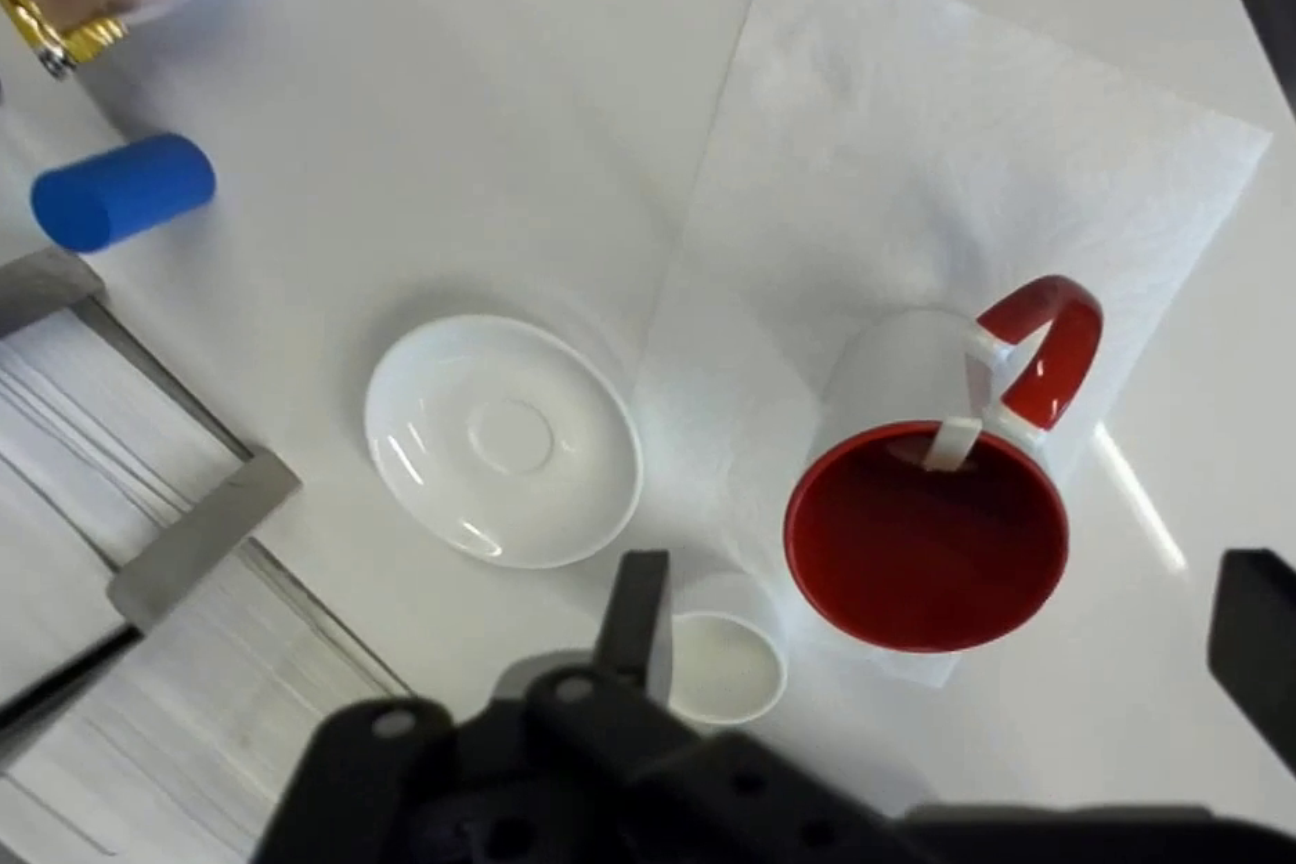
Input: The mug seen at <924, 506> from the blue cylinder seen at <114, 195>, distance? In cm, please.
Output: About 30.9 cm, straight-line.
Input: Any idea how wide the blue cylinder is? In cm, please.
Output: About 3.0 cm.
Input: Let me know the depth of the mug seen at <924, 506>. In cm, please.
Output: That's 38.1 cm.
Input: wondering how long the blue cylinder is
In cm, please.
Output: Looks like 6.4 cm.
Input: distance from camera to the blue cylinder? In cm, please.
Output: Estimated at 35.6 cm.
